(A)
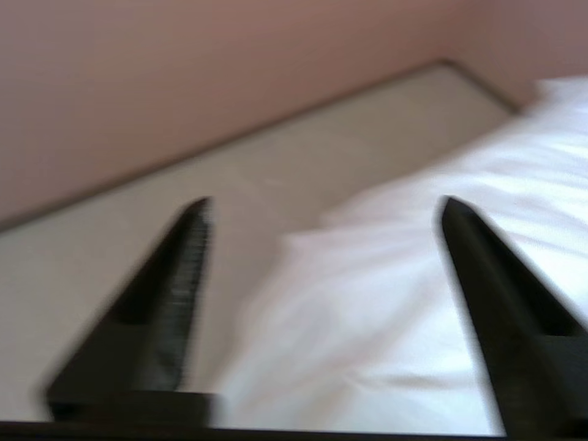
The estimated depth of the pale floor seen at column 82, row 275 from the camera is 37.3 in.
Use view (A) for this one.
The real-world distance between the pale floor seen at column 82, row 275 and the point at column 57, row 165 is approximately 10.4 in.
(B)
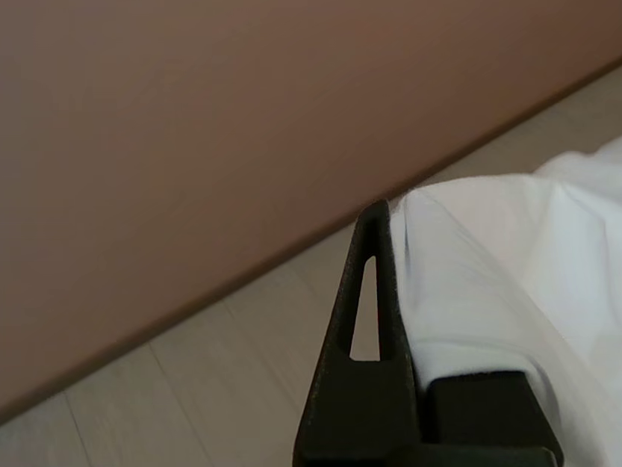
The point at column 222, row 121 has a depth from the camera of 38.1 in.
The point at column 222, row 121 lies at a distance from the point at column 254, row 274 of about 17.5 in.
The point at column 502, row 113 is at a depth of 58.0 in.
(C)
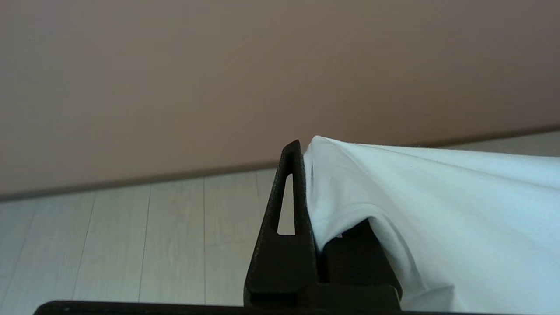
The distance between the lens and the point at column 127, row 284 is 31.5 in.
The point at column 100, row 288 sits 31.5 in from the camera.
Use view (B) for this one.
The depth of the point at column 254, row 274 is 50.1 in.
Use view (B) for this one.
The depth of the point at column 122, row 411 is 44.7 in.
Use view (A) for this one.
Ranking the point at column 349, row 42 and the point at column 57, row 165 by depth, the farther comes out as the point at column 349, row 42.
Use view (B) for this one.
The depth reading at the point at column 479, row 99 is 54.0 in.
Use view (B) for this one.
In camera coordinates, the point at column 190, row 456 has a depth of 40.7 in.
